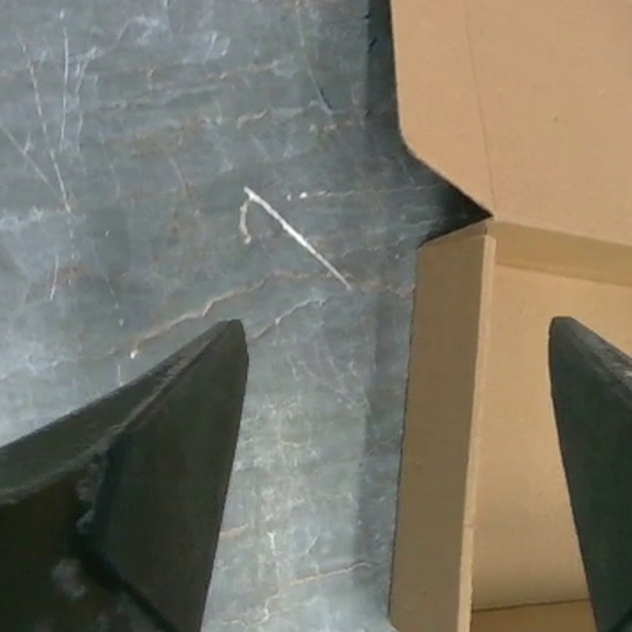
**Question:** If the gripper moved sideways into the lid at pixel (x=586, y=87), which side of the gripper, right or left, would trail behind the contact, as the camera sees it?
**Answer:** left

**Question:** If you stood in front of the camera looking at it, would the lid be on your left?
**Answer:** yes

